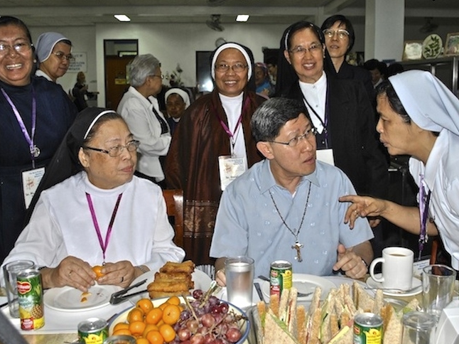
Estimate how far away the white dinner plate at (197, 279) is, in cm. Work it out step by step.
Edges: (128, 292), (211, 279)
Real size ≈ 32.4 cm
Apparent size = sqrt((211 - 128)^2 + (292 - 279)^2) = 84 px
Focal length ≈ 510 px
Depth = focal length * real size / apparent size = 510 * 32.4 / 84 = 196.7 cm
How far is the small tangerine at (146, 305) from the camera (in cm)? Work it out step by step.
Edges: (139, 300), (151, 309)
Real size ≈ 4.7 cm
Apparent size = sqrt((151 - 139)^2 + (309 - 300)^2) = 15 px
Depth = focal length * real size / apparent size = 510 * 4.7 / 15 = 159.8 cm
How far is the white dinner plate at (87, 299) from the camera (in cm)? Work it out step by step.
Edges: (44, 293), (120, 288)
Real size ≈ 27.9 cm
Apparent size = sqrt((120 - 44)^2 + (293 - 288)^2) = 76 px
Depth = focal length * real size / apparent size = 510 * 27.9 / 76 = 187.2 cm
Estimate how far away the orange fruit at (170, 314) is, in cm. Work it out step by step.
Edges: (171, 304), (171, 325)
Real size ≈ 6.0 cm
Apparent size = 325 - 304 = 21 px
Depth = focal length * real size / apparent size = 510 * 6.0 / 21 = 145.7 cm
